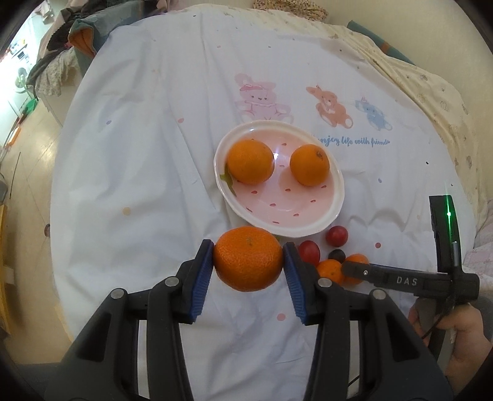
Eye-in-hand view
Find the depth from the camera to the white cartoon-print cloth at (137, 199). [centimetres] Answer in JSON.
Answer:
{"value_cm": 20.1}
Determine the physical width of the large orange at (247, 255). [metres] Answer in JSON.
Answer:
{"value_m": 0.041}
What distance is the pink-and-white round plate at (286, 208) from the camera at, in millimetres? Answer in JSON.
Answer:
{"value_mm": 266}
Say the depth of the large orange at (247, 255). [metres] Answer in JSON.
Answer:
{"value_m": 0.103}
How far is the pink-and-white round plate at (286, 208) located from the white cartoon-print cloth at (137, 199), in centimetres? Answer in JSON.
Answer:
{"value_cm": 19.9}
